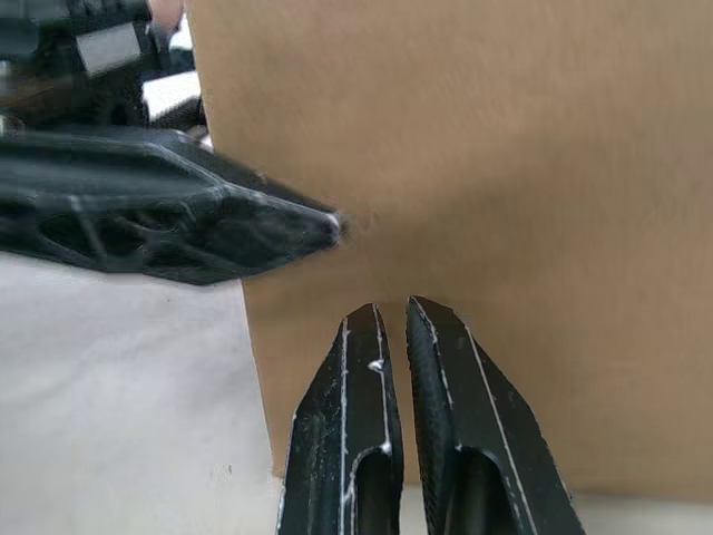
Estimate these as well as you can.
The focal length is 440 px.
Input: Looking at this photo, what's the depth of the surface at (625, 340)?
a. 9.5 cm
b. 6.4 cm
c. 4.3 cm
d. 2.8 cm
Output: a
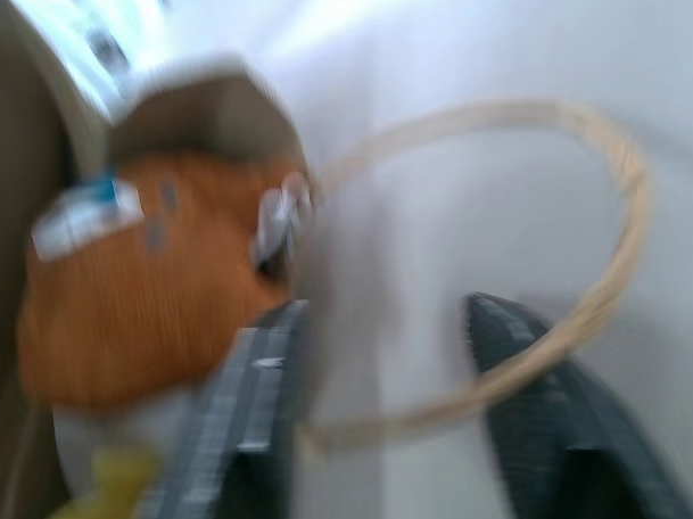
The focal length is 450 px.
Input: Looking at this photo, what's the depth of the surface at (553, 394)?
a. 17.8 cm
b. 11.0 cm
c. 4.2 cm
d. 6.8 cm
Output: d
